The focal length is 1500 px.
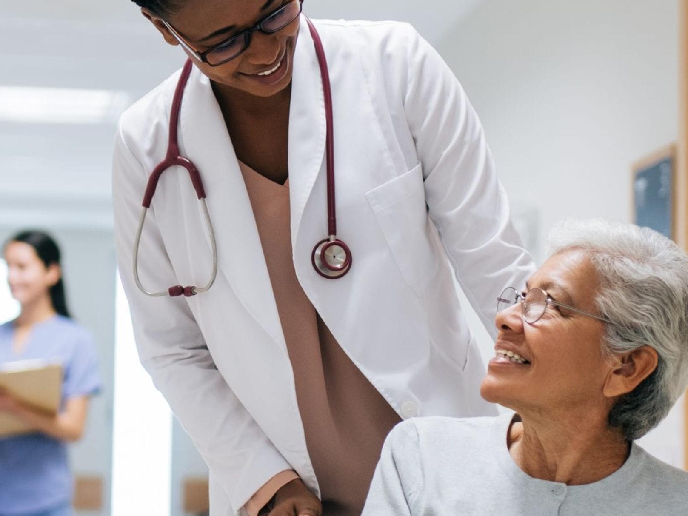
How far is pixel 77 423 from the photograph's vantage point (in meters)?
4.25

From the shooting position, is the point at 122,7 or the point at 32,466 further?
the point at 122,7

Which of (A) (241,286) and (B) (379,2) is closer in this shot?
(A) (241,286)

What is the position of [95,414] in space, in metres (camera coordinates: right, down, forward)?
(-1.48, 0.93, 8.87)

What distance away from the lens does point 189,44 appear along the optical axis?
172 cm

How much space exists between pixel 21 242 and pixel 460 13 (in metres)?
1.83

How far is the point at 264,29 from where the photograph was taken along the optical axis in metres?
1.71

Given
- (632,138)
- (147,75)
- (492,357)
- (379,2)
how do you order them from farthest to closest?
(147,75) > (379,2) > (632,138) > (492,357)

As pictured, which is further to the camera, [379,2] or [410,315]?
[379,2]

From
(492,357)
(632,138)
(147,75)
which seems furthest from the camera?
(147,75)

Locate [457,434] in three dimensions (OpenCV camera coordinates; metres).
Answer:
(0.13, 0.20, 1.71)

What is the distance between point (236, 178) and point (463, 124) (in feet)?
0.97

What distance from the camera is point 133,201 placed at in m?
1.95

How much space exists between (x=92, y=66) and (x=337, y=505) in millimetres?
4401

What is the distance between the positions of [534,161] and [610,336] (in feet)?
10.1

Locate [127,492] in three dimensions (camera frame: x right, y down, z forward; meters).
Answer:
(-1.29, 1.40, 8.83)

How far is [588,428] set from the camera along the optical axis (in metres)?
1.67

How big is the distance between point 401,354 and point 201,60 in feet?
1.43

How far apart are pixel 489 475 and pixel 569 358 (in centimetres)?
16

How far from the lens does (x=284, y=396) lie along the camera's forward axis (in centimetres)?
184

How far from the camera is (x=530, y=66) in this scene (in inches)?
185

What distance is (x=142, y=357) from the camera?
199 cm

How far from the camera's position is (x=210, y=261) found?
188cm
